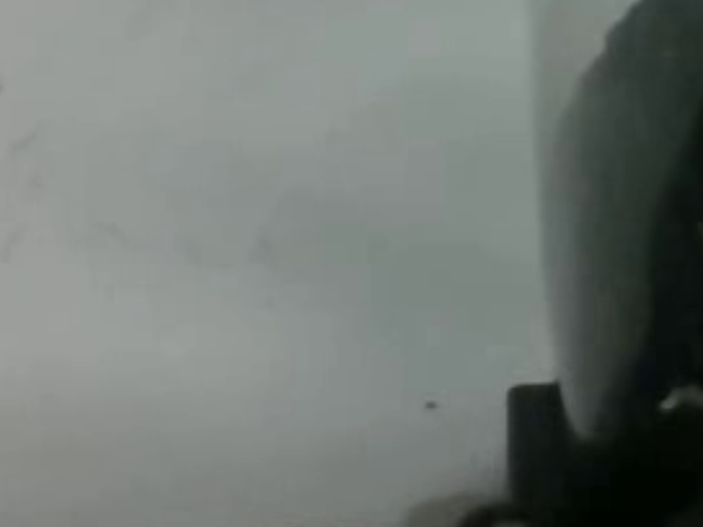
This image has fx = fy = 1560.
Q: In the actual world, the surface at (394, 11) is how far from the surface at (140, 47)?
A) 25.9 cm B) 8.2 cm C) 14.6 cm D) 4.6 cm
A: D)
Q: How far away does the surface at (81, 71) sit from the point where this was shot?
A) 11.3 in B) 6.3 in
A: A)
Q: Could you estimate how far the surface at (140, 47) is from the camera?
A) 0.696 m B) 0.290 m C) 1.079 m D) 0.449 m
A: B)
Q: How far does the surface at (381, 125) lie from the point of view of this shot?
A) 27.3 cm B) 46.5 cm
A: A)
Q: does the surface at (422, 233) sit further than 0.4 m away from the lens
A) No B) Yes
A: A)
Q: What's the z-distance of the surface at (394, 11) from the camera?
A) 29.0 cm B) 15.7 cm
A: A)
